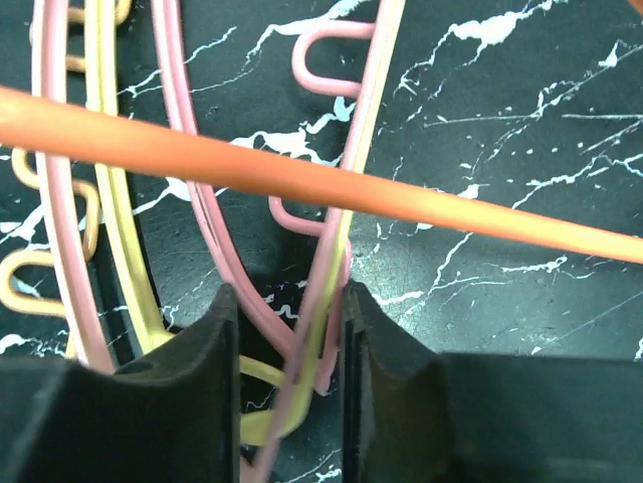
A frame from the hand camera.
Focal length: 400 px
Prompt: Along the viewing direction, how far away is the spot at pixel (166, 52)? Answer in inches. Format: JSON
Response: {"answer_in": 6.1}

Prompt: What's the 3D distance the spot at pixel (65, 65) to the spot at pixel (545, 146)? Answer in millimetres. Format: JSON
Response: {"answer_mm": 194}

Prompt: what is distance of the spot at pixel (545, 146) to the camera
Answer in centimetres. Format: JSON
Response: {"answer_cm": 16.2}

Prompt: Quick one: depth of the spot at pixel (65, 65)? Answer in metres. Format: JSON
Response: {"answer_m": 0.151}

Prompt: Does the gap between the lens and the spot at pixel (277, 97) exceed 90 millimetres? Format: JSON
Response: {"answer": true}

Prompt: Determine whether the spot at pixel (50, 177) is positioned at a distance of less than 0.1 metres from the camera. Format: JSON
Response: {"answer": false}

